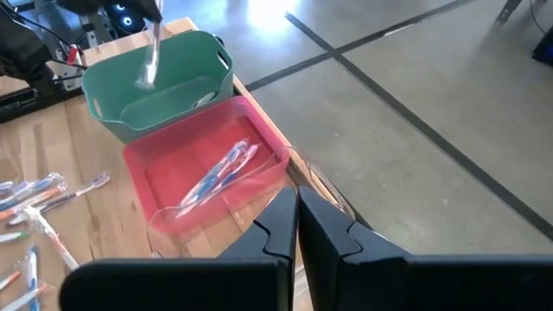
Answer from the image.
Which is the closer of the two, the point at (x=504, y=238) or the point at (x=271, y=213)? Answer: The point at (x=271, y=213) is in front.
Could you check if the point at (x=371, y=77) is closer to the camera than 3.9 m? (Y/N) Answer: Y.
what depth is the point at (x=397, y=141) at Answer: The depth is 1.62 m.
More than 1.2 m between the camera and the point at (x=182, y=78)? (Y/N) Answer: N.
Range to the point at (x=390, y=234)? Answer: I'd say 1.31 m.
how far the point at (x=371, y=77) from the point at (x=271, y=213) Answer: 2.04 m or so.
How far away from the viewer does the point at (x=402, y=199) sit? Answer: Roughly 1.41 m.
